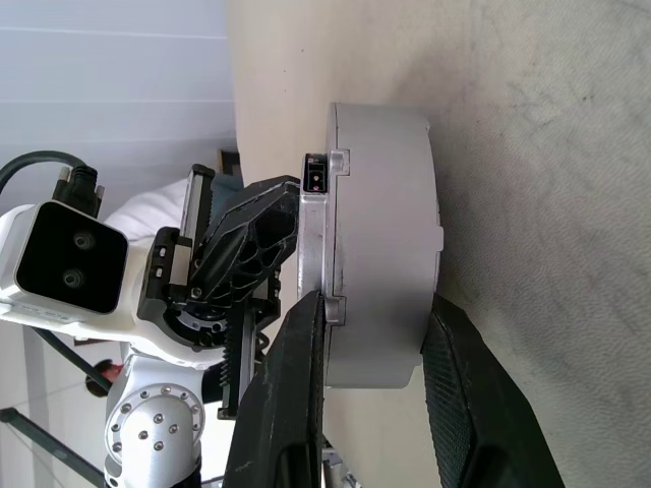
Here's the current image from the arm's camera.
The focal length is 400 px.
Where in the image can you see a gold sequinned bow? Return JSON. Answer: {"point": null}
